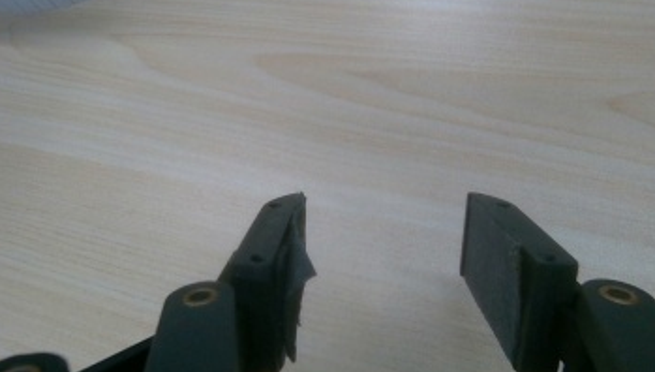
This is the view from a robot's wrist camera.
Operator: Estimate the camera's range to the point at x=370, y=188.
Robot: ~15.2cm
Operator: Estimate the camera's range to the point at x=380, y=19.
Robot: ~18.8cm
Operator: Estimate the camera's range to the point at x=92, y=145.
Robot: ~18.9cm
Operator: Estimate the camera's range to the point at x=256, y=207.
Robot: ~15.8cm
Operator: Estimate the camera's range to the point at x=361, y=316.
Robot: ~13.3cm
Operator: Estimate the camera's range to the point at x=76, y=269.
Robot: ~16.2cm
